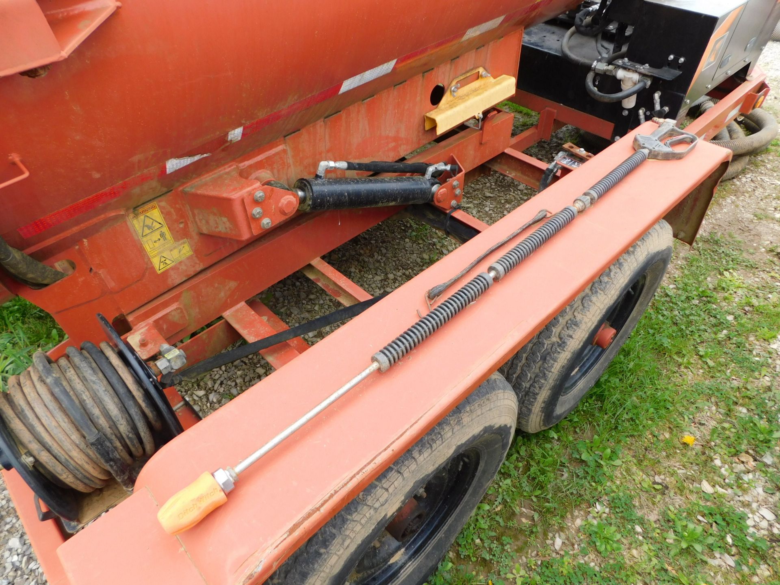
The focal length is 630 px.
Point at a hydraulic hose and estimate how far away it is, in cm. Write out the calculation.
Position in the image: (612, 96)
Edges: (585, 87), (646, 84)
Span in pixels = sqrt((646 - 585)^2 + (87 - 84)^2) = 61 px
Real span ≈ 22.7 cm
Distance = focal length * real span / span in pixels = 630 * 22.7 / 61 = 234.4 cm
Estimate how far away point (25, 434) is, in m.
1.279
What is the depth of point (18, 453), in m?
1.257
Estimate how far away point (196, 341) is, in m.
1.763
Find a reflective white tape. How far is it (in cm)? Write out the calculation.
Position in the image: (367, 76)
Edges: (339, 89), (396, 59)
Span in pixels = sqrt((396 - 339)^2 + (89 - 59)^2) = 64 px
Real span ≈ 17.3 cm
Distance = focal length * real span / span in pixels = 630 * 17.3 / 64 = 170.3 cm
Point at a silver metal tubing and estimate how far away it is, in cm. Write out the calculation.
Position in the image: (305, 419)
Edges: (235, 471), (377, 363)
Span in pixels = sqrt((377 - 235)^2 + (471 - 363)^2) = 178 px
Real span ≈ 31.2 cm
Distance = focal length * real span / span in pixels = 630 * 31.2 / 178 = 110.4 cm
